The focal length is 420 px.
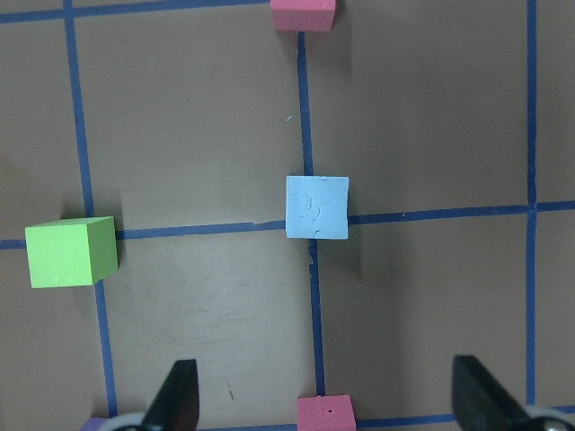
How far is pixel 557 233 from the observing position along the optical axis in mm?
454

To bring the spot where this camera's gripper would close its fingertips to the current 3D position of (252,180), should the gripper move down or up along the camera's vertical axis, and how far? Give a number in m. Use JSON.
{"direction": "up", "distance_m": 0.098}

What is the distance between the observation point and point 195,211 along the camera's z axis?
0.453 meters

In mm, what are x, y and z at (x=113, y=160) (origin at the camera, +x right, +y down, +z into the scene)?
(-189, -61, 447)

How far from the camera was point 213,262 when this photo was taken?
1.506 ft

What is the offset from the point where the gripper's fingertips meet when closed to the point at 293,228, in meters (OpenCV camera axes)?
(-0.009, -0.047, 0.233)

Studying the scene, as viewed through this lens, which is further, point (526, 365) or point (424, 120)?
point (526, 365)

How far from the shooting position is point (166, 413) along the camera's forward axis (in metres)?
0.112

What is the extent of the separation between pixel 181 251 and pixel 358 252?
19.5 cm

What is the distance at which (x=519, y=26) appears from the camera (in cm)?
43.1

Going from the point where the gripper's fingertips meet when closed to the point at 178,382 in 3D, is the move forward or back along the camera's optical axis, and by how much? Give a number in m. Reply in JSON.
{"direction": "back", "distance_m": 0.033}

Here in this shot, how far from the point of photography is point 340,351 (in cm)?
47.0

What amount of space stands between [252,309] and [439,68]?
0.327 meters

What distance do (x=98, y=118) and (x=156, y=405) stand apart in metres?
0.399

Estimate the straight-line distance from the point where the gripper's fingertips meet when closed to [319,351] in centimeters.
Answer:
32.5

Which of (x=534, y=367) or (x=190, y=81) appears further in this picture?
(x=534, y=367)

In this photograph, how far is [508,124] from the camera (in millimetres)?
442

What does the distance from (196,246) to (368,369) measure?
238mm

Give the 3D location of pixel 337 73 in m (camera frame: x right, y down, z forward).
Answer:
(0.050, -0.151, 0.436)

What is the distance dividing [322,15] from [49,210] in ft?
1.146

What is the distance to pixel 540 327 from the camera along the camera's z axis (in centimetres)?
46.5

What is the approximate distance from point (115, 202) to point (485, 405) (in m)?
0.419

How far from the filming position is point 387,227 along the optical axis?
454mm

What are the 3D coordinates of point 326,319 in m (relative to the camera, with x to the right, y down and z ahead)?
(0.041, 0.114, 0.466)

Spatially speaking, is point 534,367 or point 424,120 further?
point 534,367
